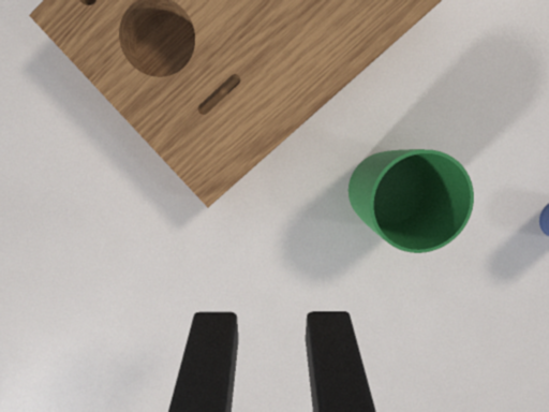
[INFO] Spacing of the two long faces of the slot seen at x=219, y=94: 0.6 cm
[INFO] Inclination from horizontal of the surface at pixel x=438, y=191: 88 deg
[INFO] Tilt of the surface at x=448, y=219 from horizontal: 89 deg
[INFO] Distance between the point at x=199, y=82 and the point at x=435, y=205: 14.6 cm
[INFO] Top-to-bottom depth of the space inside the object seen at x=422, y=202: 4.7 cm
